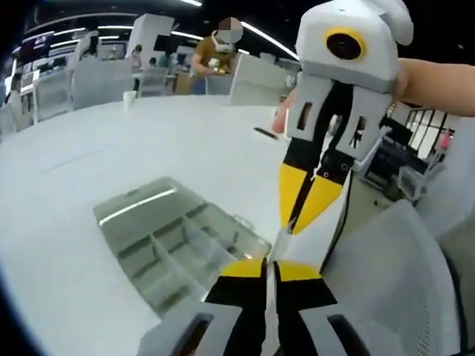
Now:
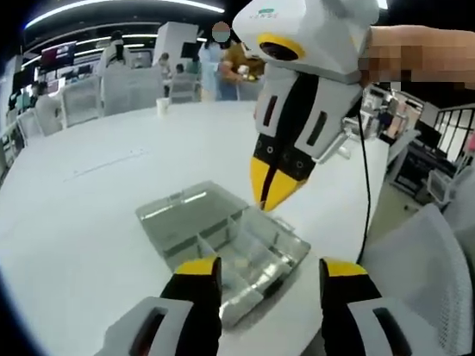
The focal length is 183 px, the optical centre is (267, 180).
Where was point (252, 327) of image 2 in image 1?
hidden
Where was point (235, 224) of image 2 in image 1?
[191, 223]
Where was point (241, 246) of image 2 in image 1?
[199, 247]
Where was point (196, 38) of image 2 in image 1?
[170, 31]
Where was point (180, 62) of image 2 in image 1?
[153, 55]
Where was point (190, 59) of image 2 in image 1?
[163, 53]
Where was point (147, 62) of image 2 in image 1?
[120, 54]
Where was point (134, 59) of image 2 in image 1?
[108, 51]
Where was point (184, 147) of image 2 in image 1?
[146, 142]
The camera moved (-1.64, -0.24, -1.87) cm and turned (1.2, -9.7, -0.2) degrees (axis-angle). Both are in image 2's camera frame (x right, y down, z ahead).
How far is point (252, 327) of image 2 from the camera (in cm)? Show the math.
Same point in image 1: hidden, so can't triangulate
Estimated depth ≈ 16.8 cm
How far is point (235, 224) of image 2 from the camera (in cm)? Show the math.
Same point in image 1: (191, 223)
Lens distortion: too large to triangulate
Estimated depth ≈ 24.5 cm
